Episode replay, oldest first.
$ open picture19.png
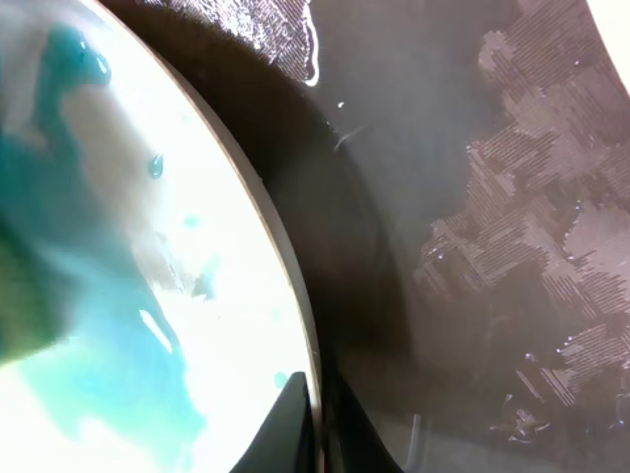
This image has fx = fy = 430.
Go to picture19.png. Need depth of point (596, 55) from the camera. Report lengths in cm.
6.6 centimeters
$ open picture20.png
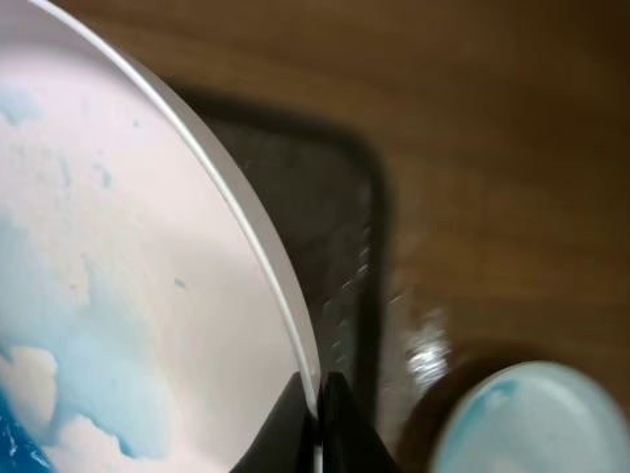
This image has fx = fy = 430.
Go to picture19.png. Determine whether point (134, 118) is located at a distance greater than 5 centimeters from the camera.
yep
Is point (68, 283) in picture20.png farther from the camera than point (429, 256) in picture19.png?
yep
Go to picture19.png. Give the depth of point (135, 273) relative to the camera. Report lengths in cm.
11.4 centimeters
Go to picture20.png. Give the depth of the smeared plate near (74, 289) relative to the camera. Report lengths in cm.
10.4 centimeters
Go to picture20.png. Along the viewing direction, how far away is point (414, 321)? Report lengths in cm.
30.6 centimeters
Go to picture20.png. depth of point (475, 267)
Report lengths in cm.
33.1 centimeters
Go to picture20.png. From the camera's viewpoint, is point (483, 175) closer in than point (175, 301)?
nope
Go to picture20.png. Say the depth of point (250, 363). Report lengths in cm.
9.7 centimeters
